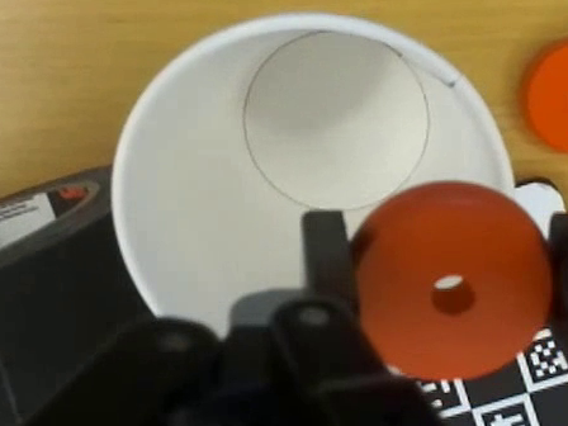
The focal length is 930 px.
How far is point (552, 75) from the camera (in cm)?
28.6
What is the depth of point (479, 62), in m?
0.30
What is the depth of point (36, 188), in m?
0.32
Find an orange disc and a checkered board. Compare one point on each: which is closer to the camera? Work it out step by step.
Orange disc: at (450, 255), depth ≈ 16.2 cm
Checkered board: at (517, 413), depth ≈ 31.6 cm
Comparison: 16.2 < 31.6
Closer: orange disc
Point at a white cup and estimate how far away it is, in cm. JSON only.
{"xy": [309, 112], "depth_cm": 30.2}
